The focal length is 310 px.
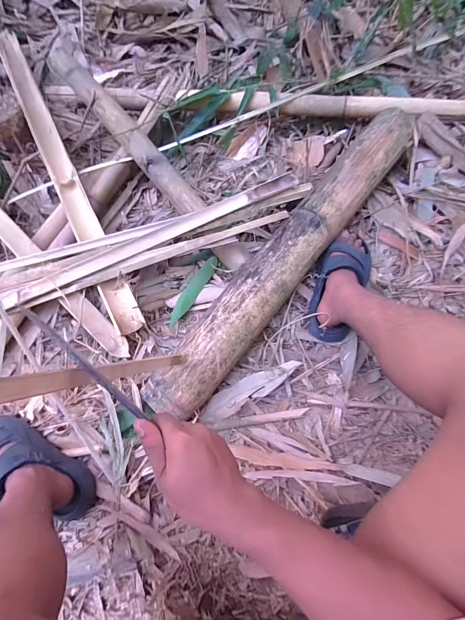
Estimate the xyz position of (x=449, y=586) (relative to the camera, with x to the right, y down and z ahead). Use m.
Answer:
(0.199, 0.254, 0.285)

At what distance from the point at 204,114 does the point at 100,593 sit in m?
1.062

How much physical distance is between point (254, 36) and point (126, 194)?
0.709 meters

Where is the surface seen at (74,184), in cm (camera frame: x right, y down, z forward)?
(-38.2, -30.2, 74.9)

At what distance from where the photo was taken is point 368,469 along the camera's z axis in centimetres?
53.9

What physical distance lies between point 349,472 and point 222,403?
262 mm

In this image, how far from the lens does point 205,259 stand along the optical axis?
820 millimetres

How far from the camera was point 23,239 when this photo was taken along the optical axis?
73.4 cm

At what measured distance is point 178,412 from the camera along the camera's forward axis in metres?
0.578

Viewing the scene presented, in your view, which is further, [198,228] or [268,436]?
[198,228]

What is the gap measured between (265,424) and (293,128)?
0.796 metres

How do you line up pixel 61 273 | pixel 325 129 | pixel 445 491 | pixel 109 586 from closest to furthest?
pixel 445 491 < pixel 109 586 < pixel 61 273 < pixel 325 129

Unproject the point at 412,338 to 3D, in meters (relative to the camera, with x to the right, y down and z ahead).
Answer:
(0.244, 0.039, 0.421)

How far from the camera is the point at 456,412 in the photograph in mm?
326

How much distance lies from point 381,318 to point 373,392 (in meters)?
0.187

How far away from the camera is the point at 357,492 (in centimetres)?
51.6

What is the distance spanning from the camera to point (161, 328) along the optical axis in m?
0.756

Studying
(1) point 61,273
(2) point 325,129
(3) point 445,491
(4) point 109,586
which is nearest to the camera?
(3) point 445,491

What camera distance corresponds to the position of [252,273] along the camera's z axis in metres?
0.639

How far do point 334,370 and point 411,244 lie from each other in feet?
1.091

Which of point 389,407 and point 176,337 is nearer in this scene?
point 389,407

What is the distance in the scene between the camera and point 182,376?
1.914 feet
